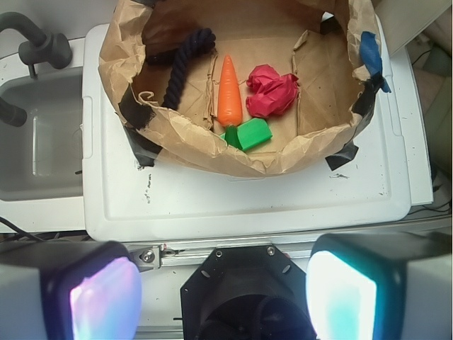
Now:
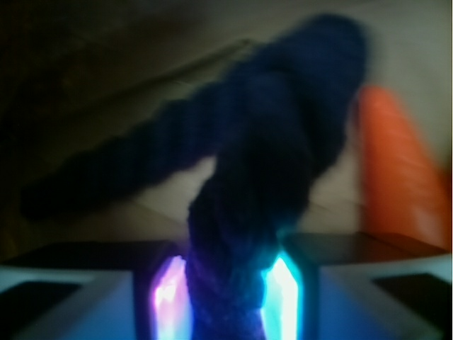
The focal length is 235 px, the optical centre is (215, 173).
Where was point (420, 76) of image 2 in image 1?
[251, 57]
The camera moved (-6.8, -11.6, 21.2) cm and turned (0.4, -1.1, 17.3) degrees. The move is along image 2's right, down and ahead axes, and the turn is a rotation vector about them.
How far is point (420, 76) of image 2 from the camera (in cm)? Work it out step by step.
Match in image 1: (251, 57)
Lens distortion: too large to triangulate
Depth ≈ 7.5 cm
